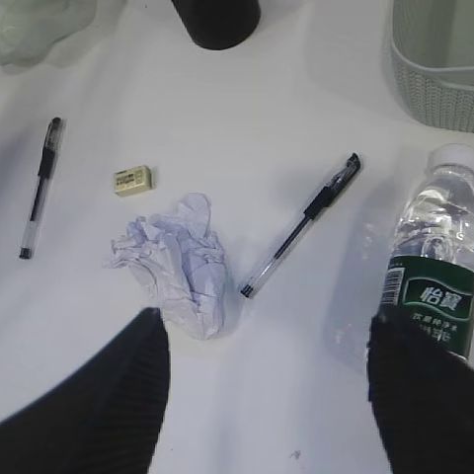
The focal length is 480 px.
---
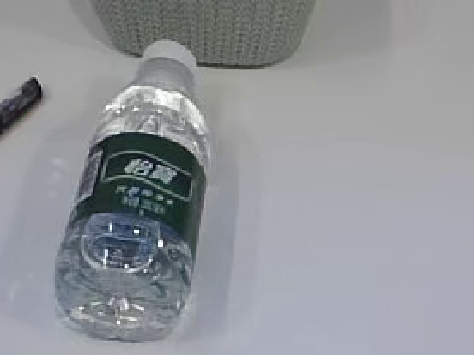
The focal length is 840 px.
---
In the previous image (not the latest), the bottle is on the right.
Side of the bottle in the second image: left.
